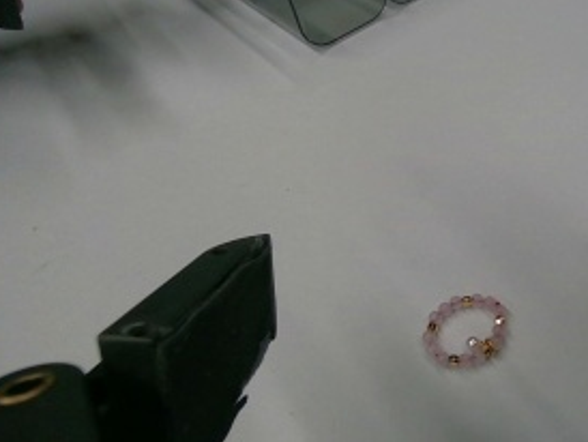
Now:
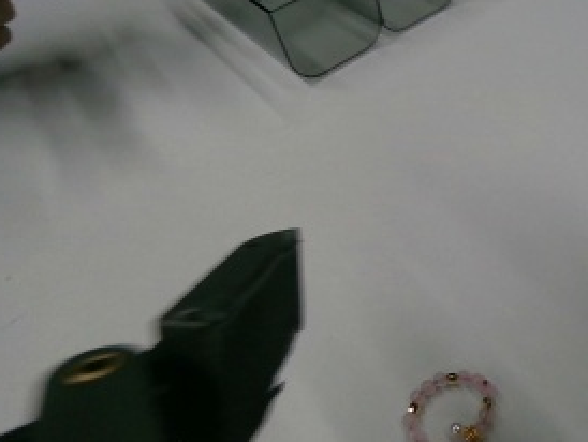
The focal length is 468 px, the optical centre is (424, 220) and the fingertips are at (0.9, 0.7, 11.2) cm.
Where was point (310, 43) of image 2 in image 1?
[317, 14]
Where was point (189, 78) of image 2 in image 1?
[200, 47]
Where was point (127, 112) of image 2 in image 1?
[140, 79]
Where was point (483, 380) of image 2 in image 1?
[496, 302]
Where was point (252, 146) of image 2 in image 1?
[265, 108]
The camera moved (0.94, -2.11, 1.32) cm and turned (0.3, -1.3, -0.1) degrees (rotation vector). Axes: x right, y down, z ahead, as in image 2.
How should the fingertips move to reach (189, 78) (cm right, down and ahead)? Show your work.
Match in image 1: (200, 47)
Lens distortion: small
With the camera's turn undone = (200, 47) rotated by (-0.3, 1.3, 0.1) degrees = (214, 51)
Shift in y = 51 − 78 = -27 px
Pixels from centre = 51 − 220 = -169 px
Depth = (focal length × move down − pixels from centre × move ahead) / shift = (468 × (-2.11) − (-169) × 1.32) / (-27) = (-987.48 − (-223.08)) / (-27) = -764.4 / (-27) = 28.3 cm
Right of the camera = (x − centre x) × depth / focal length = (189 − 424) × 28.3 / 468 = -14.2 cm
Down from the camera = (y − centre y) × depth / focal length = (78 − 220) × 28.3 / 468 = -8.6 cm
Offset = (right, down, depth) − fingertips = (-14.2, -8.6, 28.3) − (0.9, 0.7, 11.2) = (-15.1, -9.3, 17.1) cm
Between the fingers? no
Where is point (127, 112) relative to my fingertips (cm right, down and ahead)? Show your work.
Match in image 1: (140, 79)
Lens distortion: small
With the camera's turn undone = (140, 79) rotated by (-0.3, 1.3, 0.1) degrees = (155, 83)
Shift in y = 83 − 112 = -29 px
Pixels from centre = 83 − 220 = -137 px
Depth = (focal length × move down − pixels from centre × move ahead) / shift = (468 × (-2.11) − (-137) × 1.32) / (-29) = (-987.48 − (-180.84)) / (-29) = -806.64 / (-29) = 27.8 cm
Right of the camera ≈ -17.8 cm
Down from the camera ≈ -6.5 cm
Offset = (right, down, depth) − fingertips = (-17.8, -6.5, 27.8) − (0.9, 0.7, 11.2) = (-18.7, -7.2, 16.6) cm
Between the fingers? no
